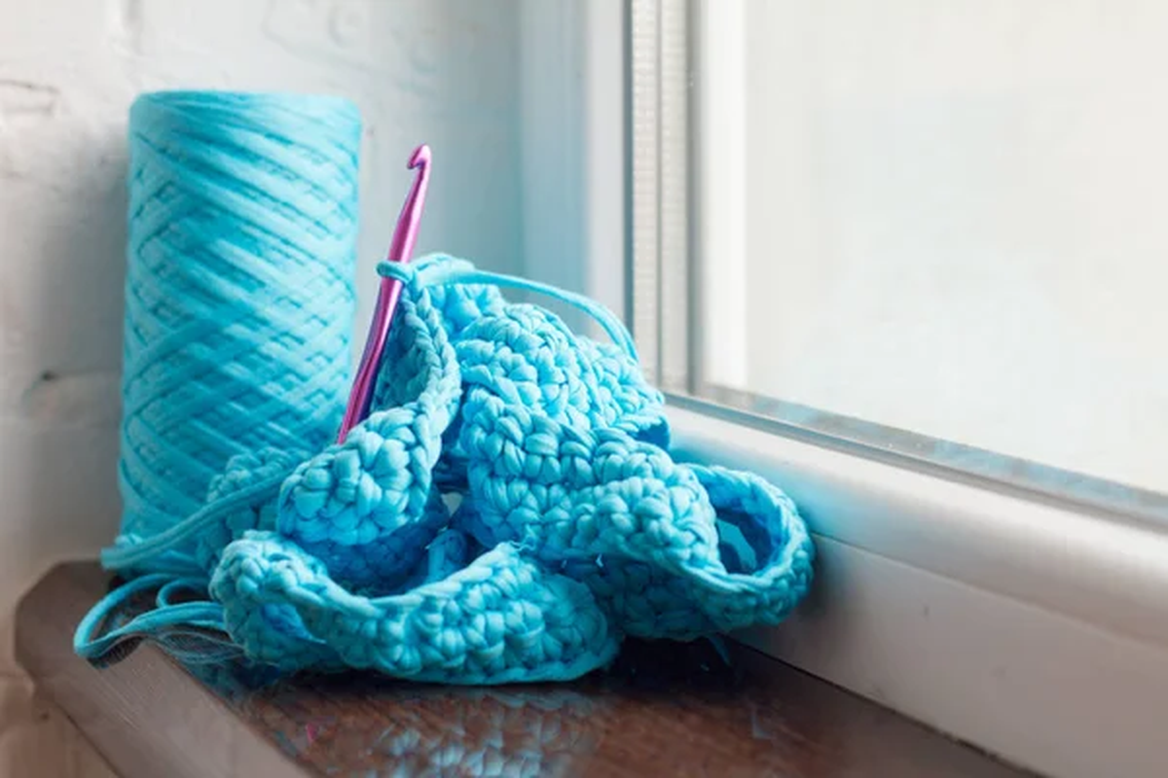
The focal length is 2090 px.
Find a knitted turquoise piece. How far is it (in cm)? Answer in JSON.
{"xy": [509, 531], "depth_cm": 78.9}
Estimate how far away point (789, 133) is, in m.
0.983
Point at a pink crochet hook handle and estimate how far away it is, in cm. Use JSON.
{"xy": [388, 300], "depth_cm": 83.7}
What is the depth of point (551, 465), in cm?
78.5
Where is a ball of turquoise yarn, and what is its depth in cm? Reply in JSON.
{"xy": [232, 286], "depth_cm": 90.0}
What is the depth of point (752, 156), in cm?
100.2
